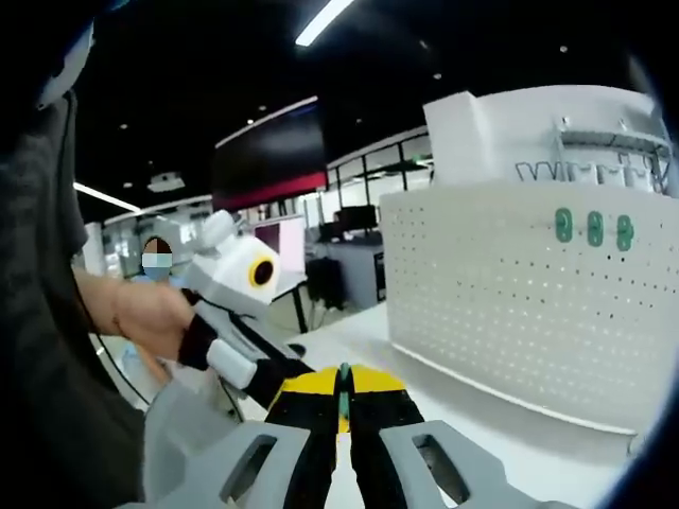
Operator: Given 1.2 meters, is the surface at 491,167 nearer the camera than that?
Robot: No
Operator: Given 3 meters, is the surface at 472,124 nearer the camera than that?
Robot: Yes
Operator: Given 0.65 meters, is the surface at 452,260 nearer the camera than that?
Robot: Yes
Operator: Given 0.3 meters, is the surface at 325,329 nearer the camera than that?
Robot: No
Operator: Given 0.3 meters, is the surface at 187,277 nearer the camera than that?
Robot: Yes
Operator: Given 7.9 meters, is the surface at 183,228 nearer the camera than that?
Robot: Yes
